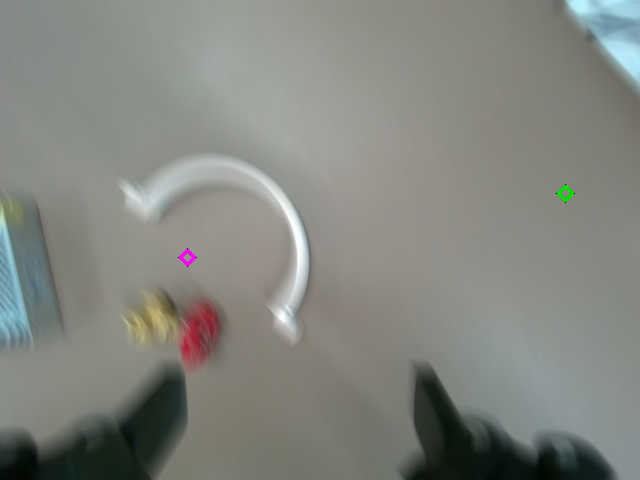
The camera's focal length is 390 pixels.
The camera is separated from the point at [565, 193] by 34.7 centimeters.
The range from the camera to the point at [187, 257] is 37.0 centimeters.
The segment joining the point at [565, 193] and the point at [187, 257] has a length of 35.4 centimeters.
